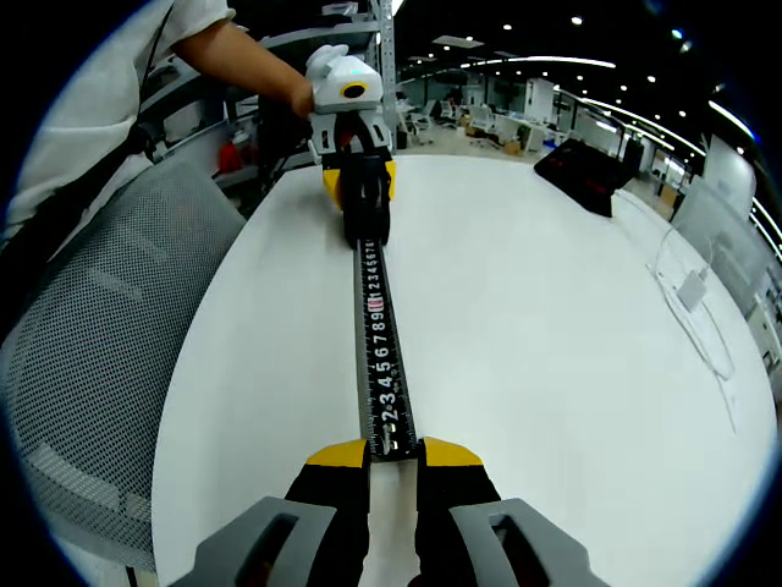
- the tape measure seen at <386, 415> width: 2.6 centimeters
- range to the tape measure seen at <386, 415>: 12.5 centimeters
